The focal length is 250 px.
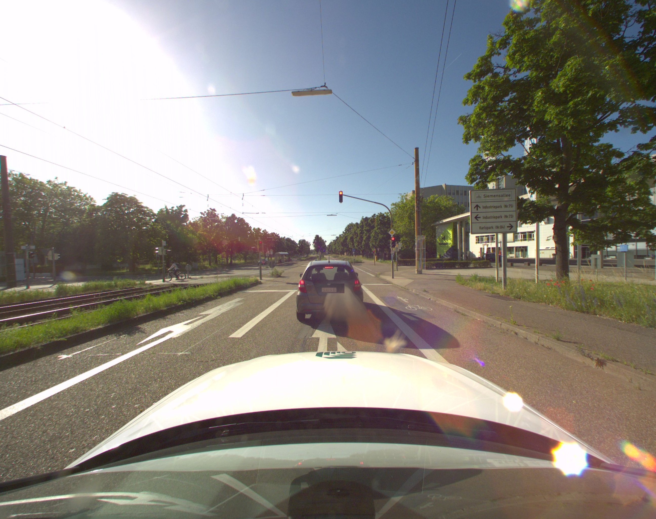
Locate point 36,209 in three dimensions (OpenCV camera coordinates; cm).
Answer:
(-4716, -765, 3902)

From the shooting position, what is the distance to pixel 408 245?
194ft

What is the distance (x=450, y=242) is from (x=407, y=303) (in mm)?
45183

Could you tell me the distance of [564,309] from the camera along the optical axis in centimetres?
664

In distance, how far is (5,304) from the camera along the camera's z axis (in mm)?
9528

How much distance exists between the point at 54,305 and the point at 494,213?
728 inches

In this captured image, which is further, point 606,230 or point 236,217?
point 236,217

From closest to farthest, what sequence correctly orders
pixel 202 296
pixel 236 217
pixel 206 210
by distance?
pixel 202 296 → pixel 206 210 → pixel 236 217

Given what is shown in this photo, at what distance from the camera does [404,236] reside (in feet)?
179

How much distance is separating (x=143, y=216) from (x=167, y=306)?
4165 cm

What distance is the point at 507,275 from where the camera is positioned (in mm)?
20343

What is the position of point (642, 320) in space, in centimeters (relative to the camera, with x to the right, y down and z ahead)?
(651, 129, 515)

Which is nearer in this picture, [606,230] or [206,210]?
[606,230]

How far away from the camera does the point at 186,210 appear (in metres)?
45.3

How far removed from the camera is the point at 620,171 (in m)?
8.56

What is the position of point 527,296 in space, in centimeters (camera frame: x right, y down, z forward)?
(668, 129, 843)

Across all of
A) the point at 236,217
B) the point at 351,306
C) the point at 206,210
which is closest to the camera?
the point at 351,306

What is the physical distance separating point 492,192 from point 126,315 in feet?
42.5

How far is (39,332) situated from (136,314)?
189cm

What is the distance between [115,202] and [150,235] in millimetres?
6481

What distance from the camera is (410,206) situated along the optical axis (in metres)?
53.2

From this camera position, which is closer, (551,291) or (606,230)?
(551,291)

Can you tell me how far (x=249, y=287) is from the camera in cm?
1423
